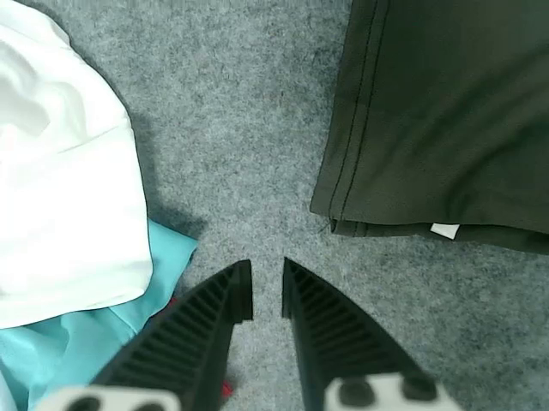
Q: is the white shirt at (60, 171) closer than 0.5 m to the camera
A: Yes
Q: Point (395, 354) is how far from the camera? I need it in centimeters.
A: 8.8 cm
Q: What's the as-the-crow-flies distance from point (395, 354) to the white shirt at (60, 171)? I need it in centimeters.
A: 18.8 cm
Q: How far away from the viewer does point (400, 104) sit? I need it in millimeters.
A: 209 mm
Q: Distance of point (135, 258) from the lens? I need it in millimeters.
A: 212 mm
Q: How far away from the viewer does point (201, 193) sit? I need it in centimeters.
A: 22.8 cm
